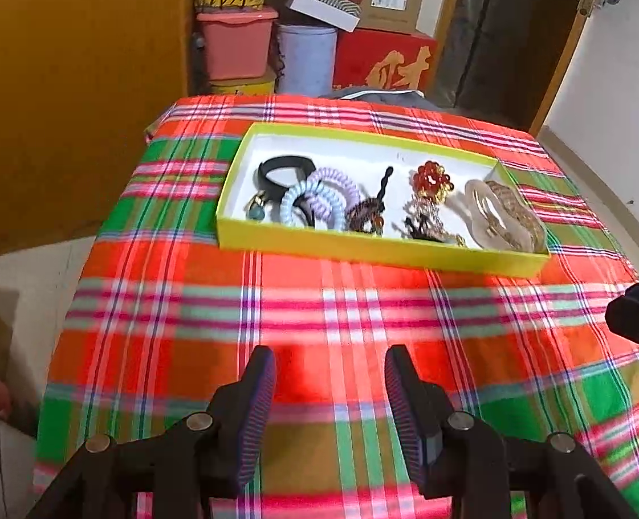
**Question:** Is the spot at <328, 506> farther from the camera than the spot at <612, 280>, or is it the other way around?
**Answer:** It would be the spot at <612, 280>.

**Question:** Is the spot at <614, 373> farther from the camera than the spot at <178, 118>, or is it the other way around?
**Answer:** It would be the spot at <178, 118>.

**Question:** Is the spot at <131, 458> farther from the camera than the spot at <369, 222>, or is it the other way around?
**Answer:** It would be the spot at <369, 222>.

